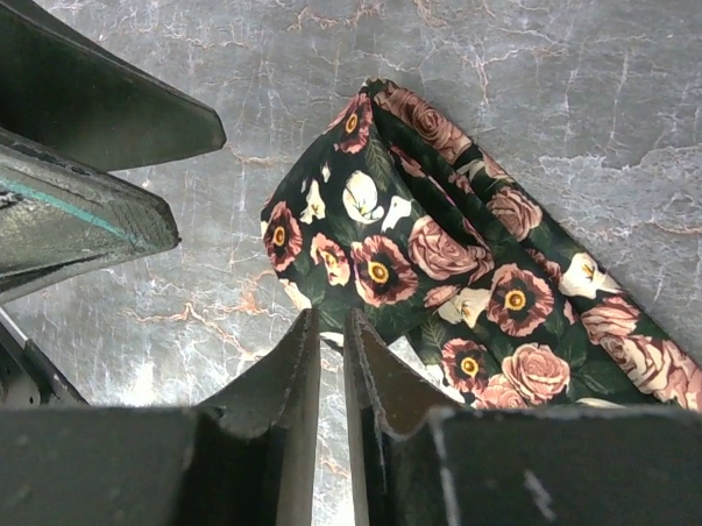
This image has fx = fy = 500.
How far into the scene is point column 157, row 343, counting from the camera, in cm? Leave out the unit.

29.3

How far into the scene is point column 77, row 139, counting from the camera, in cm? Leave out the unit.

17.1

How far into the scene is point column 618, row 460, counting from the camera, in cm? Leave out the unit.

3.2

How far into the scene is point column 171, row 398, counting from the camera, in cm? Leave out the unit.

28.8

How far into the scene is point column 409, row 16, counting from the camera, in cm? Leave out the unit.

19.9

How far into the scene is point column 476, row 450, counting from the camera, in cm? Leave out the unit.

3.2

